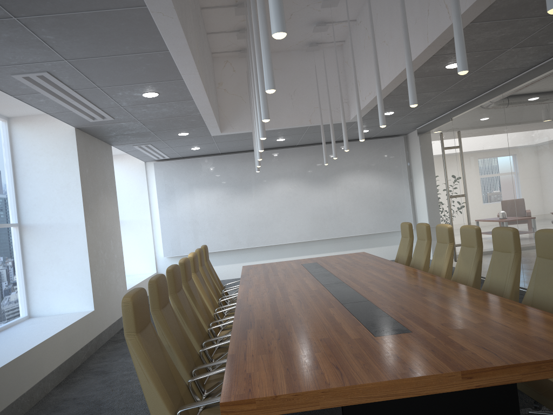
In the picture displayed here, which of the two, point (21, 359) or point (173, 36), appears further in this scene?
point (21, 359)

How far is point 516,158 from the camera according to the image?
775 centimetres

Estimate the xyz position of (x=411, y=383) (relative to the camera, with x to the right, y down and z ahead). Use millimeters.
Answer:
(700, 912, 2478)

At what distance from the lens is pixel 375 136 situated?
12.6m

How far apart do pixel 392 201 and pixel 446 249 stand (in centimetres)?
633

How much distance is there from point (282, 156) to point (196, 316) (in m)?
7.98

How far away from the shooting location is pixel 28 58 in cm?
446

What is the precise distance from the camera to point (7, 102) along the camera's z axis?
22.0 feet

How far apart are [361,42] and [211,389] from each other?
6.41 m

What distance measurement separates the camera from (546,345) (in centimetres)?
275

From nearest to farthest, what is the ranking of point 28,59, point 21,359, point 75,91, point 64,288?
point 28,59 < point 21,359 < point 75,91 < point 64,288

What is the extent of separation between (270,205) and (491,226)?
18.2 feet

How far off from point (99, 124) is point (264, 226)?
584 centimetres

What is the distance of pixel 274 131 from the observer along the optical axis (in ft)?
32.9

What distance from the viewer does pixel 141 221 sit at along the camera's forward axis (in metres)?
12.5

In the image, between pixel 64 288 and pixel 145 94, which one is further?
pixel 64 288

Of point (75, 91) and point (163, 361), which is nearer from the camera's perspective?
point (163, 361)

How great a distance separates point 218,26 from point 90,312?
16.5 ft

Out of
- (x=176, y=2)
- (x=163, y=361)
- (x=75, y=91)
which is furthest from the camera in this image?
(x=75, y=91)

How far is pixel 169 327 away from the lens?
12.6ft

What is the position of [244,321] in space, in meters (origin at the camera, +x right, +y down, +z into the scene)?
(-0.28, 1.00, 4.23)

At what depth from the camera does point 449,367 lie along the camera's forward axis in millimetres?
2568

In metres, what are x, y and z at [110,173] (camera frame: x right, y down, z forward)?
(-3.21, -0.66, 9.30)
